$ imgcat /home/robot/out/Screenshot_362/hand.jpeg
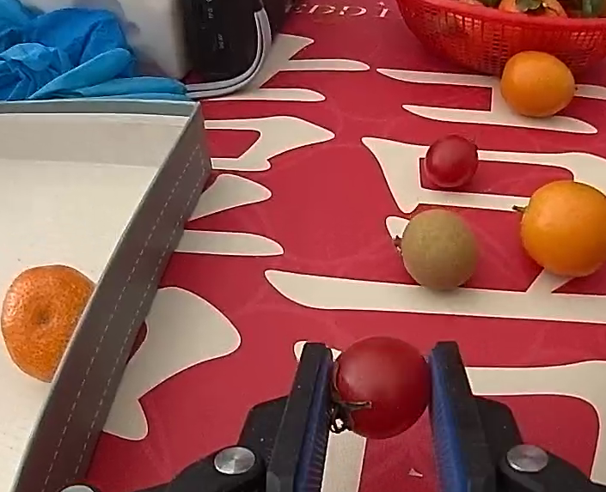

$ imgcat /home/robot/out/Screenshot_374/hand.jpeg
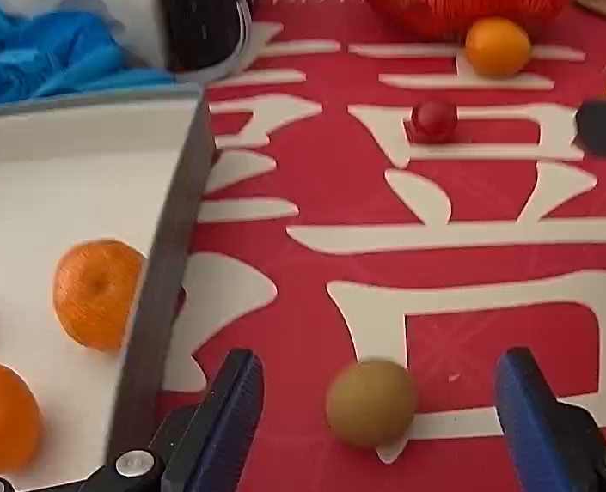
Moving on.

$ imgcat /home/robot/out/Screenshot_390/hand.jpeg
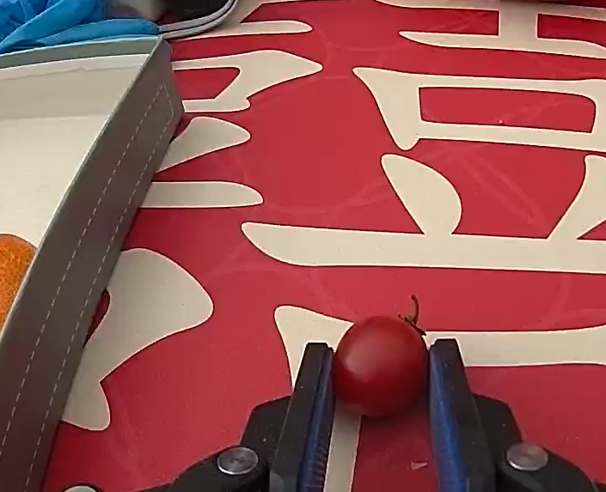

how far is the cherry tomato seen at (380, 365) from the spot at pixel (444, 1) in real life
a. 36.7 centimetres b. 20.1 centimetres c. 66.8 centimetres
b. 20.1 centimetres
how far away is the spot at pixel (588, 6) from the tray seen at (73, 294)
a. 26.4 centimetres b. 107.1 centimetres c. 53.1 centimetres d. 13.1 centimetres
a. 26.4 centimetres
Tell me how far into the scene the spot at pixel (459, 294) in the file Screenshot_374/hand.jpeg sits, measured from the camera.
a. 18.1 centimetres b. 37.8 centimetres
a. 18.1 centimetres
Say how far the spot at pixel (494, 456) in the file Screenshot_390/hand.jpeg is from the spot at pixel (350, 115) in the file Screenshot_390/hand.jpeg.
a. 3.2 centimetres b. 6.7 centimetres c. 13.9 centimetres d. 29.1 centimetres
c. 13.9 centimetres
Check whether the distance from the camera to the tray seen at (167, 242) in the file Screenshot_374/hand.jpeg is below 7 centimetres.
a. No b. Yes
a. No
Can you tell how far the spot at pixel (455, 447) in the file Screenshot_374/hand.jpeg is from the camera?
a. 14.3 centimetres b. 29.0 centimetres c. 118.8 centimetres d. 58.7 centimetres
a. 14.3 centimetres
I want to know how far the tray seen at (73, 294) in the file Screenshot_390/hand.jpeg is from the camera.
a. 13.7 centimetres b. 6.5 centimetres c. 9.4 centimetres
a. 13.7 centimetres
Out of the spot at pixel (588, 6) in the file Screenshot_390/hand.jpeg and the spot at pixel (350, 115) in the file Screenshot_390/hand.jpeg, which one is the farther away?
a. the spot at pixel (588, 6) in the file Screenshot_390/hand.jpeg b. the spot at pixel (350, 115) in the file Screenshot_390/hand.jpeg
a. the spot at pixel (588, 6) in the file Screenshot_390/hand.jpeg
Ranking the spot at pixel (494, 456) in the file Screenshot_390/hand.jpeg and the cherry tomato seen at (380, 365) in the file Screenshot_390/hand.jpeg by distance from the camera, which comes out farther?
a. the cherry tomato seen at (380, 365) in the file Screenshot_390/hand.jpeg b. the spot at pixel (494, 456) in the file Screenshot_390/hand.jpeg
a. the cherry tomato seen at (380, 365) in the file Screenshot_390/hand.jpeg
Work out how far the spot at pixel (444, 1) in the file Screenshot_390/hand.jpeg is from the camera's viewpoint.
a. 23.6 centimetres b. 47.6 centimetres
a. 23.6 centimetres
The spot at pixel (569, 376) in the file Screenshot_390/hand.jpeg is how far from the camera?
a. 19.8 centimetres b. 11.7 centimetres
b. 11.7 centimetres
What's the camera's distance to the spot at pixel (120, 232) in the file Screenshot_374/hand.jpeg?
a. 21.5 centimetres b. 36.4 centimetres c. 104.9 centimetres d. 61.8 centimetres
a. 21.5 centimetres
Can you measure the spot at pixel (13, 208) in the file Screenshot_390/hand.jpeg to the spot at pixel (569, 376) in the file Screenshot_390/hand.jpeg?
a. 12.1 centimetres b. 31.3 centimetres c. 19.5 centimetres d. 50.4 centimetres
c. 19.5 centimetres
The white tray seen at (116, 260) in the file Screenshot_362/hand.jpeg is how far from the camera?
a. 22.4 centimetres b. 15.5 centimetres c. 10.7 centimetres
b. 15.5 centimetres
